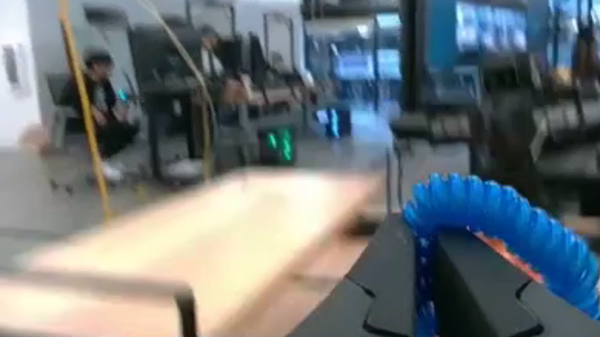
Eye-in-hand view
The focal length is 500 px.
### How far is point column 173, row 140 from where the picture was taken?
4.51 m

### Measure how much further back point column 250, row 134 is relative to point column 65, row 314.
4.32 m

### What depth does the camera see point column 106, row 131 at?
4.37 m

